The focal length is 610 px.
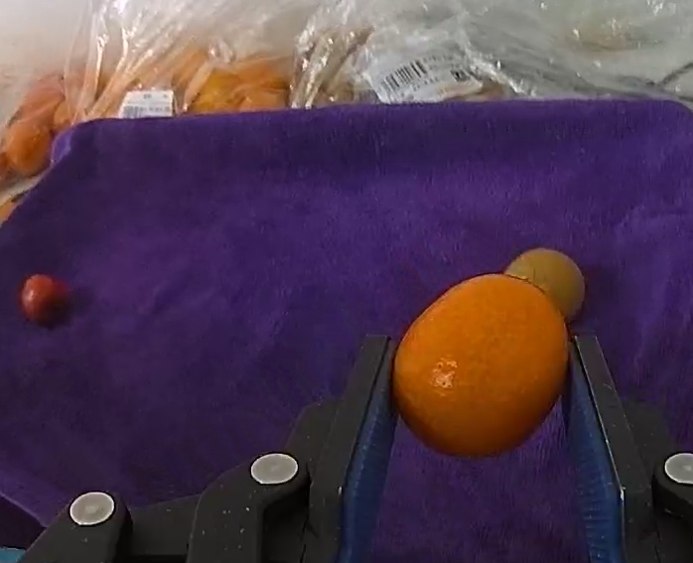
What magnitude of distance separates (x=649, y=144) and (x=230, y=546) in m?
0.22

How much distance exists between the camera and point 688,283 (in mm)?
167

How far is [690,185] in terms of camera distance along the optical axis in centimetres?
18.8

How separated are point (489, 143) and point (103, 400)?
196mm

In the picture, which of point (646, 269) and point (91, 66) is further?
point (91, 66)

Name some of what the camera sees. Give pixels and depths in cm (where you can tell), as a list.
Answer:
- purple towel [320, 216]: 27.7 cm
- small yellow-green fruit [552, 277]
- small red fruit [43, 297]: 26.3 cm

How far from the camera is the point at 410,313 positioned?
22.3 cm

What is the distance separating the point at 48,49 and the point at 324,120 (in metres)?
0.34

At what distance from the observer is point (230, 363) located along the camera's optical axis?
0.23 m

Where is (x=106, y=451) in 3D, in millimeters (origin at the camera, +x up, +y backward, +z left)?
(-65, -214, 93)

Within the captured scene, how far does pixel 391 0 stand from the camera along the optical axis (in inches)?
12.38

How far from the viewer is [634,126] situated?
8.82 inches

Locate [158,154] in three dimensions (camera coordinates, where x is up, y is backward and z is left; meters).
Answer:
(0.065, -0.319, 0.104)

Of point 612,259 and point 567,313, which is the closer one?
point 567,313

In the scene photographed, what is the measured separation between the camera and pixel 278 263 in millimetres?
262

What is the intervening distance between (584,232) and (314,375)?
117 millimetres

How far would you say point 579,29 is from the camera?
0.30m

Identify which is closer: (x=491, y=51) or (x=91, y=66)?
(x=491, y=51)
